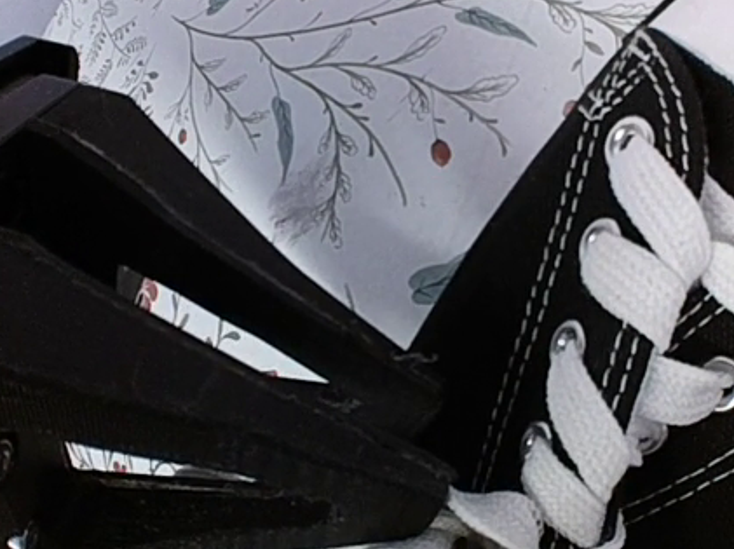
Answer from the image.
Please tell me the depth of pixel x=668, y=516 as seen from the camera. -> I'd say 3.2 inches.
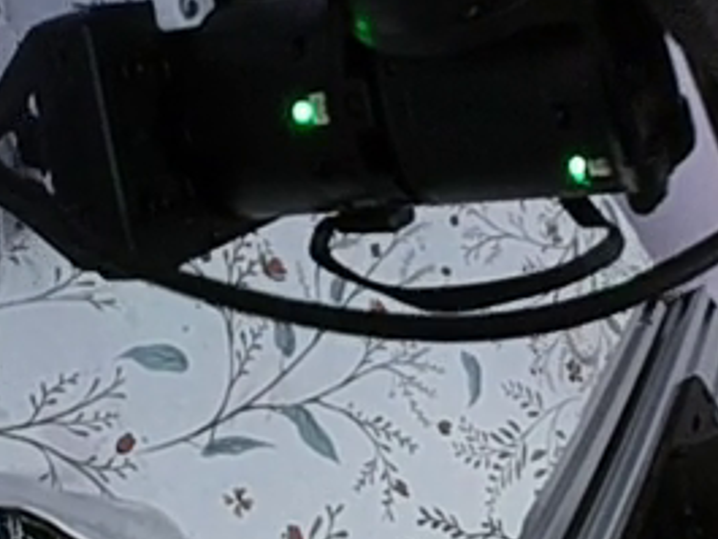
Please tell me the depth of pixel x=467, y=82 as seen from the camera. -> I'd say 7.1 inches.
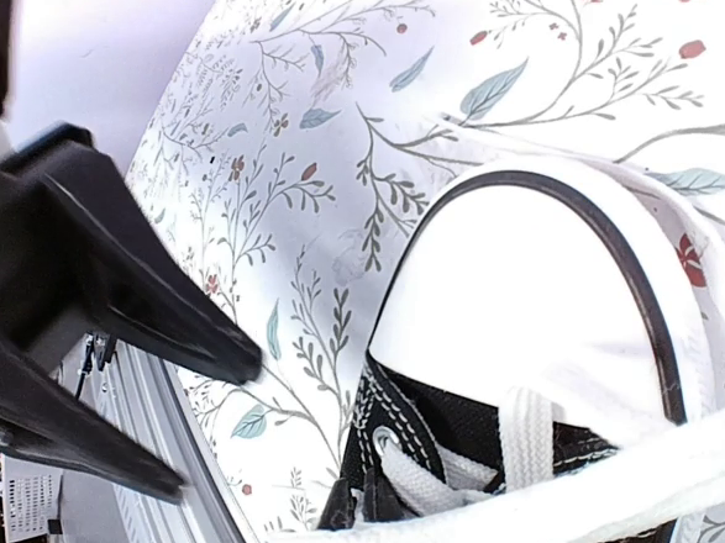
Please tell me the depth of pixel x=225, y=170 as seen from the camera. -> I'd say 10.6 inches.
